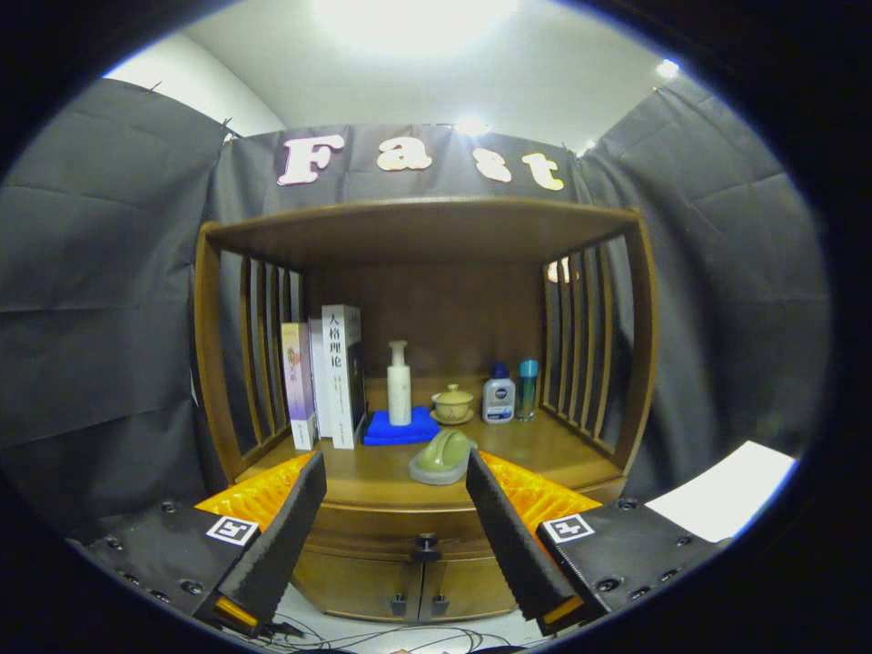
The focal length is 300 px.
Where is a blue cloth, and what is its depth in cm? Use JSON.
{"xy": [382, 434], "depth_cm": 47.6}
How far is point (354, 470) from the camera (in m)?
0.381
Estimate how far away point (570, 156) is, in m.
1.161
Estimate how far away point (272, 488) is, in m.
0.098
